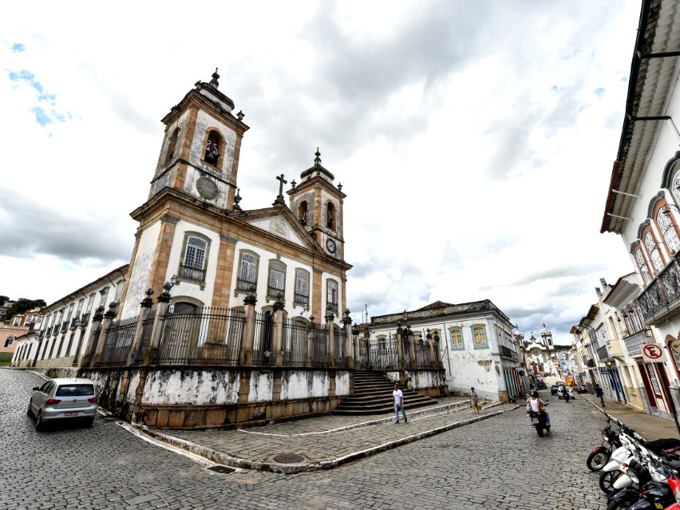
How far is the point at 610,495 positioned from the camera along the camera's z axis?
14.5 feet

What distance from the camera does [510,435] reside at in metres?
10.0

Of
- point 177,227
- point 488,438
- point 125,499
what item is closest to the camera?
point 125,499

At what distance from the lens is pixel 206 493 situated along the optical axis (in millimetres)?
4817

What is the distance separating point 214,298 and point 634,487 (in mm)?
15227

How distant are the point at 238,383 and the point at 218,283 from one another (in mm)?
7268

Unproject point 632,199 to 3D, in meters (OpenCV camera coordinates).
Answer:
(9.83, -1.86, 10.85)

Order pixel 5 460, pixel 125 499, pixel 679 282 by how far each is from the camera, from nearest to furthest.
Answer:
pixel 125 499
pixel 5 460
pixel 679 282

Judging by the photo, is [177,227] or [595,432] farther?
[177,227]

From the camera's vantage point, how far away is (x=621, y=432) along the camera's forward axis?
522 centimetres

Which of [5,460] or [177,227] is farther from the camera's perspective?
[177,227]

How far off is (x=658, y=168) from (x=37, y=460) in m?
15.3

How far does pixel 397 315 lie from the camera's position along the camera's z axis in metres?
30.5

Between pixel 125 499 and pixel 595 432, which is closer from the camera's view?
pixel 125 499

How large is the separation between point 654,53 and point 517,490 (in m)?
8.45

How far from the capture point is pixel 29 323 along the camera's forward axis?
1770 inches

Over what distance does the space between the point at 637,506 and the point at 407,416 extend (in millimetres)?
9886

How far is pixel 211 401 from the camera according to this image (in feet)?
30.1

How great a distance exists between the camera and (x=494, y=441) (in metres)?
9.03

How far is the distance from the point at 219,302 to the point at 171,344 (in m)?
5.90

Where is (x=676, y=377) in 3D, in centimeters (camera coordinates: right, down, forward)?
(1171, 428, 1124)

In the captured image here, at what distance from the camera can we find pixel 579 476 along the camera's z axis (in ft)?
18.9

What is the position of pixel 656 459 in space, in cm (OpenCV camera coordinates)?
(414, 268, 422)
